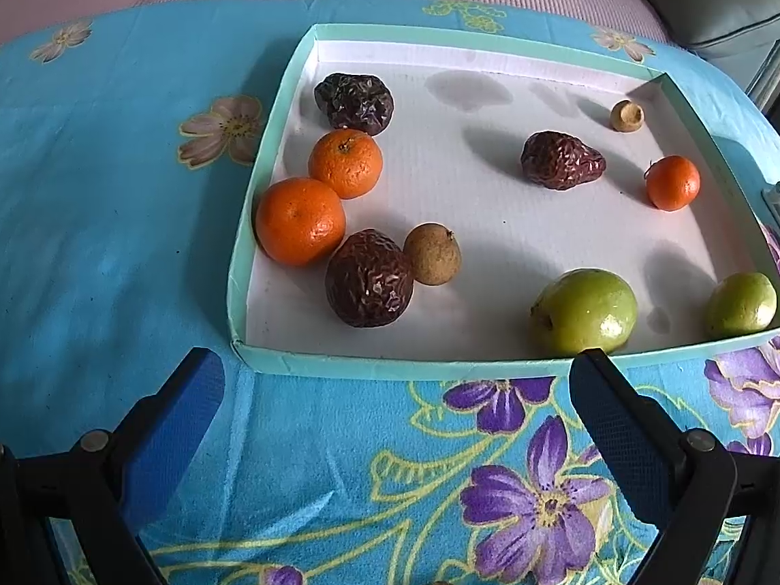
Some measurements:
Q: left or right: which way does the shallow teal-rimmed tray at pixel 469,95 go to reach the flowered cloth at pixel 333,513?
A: Left
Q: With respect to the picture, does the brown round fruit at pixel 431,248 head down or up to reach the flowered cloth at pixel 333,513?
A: Down
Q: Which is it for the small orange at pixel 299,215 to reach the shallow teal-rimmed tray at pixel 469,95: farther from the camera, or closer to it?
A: Farther
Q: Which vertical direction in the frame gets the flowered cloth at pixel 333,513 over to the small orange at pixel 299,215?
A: Up
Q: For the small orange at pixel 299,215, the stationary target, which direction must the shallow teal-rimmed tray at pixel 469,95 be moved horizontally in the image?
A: Left
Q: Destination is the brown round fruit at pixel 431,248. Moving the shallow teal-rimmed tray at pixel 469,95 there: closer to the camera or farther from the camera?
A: Closer
